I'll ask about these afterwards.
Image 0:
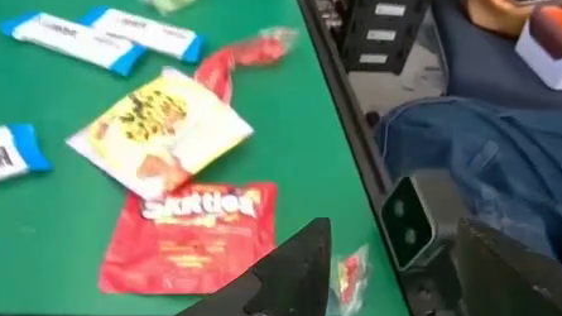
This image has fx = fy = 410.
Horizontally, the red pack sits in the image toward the left.
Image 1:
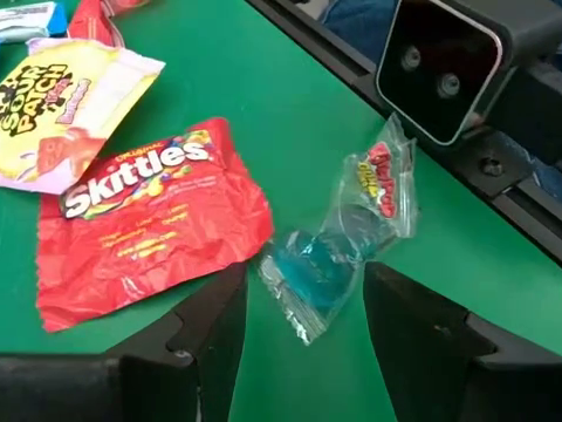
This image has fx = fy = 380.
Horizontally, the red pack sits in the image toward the left.
